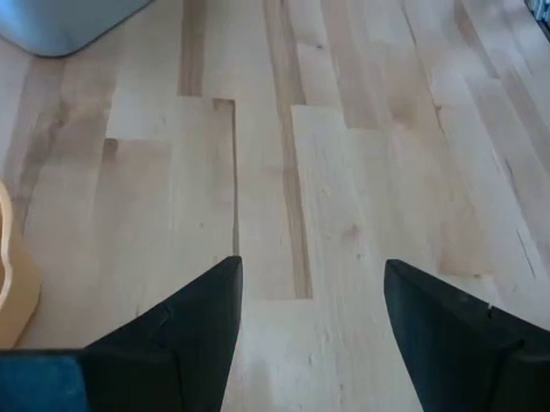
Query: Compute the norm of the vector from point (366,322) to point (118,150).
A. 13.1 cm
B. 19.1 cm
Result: B
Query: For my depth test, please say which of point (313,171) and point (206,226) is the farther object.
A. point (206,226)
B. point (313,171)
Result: B
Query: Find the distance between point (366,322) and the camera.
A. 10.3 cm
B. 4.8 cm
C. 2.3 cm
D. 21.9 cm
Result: D
